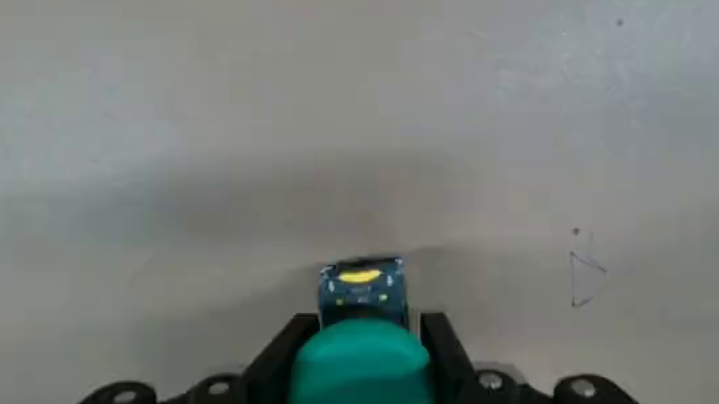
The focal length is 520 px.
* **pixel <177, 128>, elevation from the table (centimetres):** 0.0
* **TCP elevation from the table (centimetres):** 4.7
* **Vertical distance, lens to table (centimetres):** 20.0
